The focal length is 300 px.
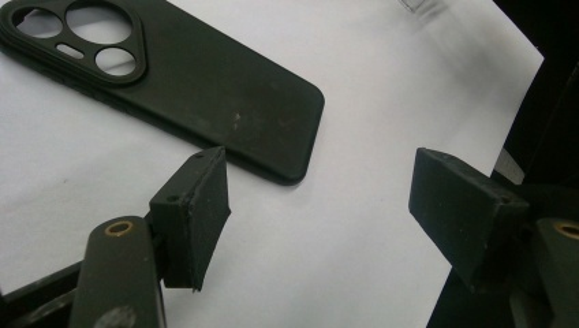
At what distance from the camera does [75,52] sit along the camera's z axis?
142mm

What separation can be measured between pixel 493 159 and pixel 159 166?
0.977 ft

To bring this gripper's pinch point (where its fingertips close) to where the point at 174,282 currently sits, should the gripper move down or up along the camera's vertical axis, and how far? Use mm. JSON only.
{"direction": "down", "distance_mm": 26}

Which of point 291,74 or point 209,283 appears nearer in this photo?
point 209,283

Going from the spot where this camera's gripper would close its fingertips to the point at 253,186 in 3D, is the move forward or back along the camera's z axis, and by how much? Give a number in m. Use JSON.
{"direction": "forward", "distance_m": 0.054}

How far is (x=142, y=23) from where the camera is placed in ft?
0.535

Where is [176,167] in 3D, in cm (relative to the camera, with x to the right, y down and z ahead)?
(-5.8, 0.2, 15.1)

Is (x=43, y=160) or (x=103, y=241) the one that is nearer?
(x=103, y=241)

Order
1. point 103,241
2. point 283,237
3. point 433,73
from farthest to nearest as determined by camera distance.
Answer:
point 433,73 → point 283,237 → point 103,241

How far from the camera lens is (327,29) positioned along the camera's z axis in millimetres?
251

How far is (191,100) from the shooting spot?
0.159 m

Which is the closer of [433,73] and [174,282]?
[174,282]

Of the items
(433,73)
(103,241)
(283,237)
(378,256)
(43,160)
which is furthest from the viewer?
(433,73)

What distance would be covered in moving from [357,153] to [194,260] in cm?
15.9

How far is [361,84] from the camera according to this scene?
0.794ft

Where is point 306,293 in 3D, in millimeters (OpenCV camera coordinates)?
(9, 68, 155)

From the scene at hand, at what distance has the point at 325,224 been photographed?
176mm

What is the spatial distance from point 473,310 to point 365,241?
0.098m

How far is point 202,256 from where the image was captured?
0.249ft

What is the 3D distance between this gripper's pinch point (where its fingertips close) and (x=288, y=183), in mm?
60

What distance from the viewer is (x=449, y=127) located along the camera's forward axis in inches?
10.81

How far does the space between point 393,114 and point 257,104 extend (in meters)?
0.127

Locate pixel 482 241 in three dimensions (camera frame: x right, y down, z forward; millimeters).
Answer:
(47, 19, 72)

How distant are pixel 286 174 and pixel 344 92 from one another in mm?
98

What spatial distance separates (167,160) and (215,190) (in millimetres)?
75

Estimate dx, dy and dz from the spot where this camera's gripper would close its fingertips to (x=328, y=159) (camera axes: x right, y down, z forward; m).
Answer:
(0.016, -0.005, 0.085)

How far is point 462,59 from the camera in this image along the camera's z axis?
337 mm
